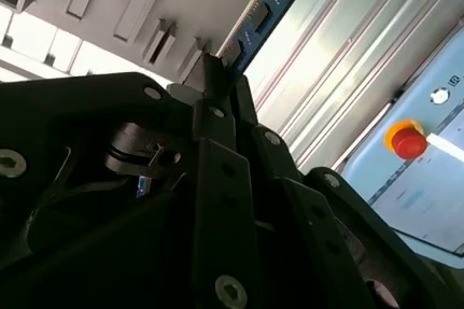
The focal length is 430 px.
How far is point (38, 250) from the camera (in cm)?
7.5
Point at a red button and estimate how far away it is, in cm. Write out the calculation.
Pixel: (408, 141)
Edges: (394, 151), (423, 136)
Apparent span = sqrt((423 - 394)^2 + (151 - 136)^2) = 33 px
Real span ≈ 2.8 cm
Distance = focal length * real span / apparent span = 430 * 2.8 / 33 = 36.5 cm
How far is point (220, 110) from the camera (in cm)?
12.8
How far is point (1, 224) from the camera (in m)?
0.07
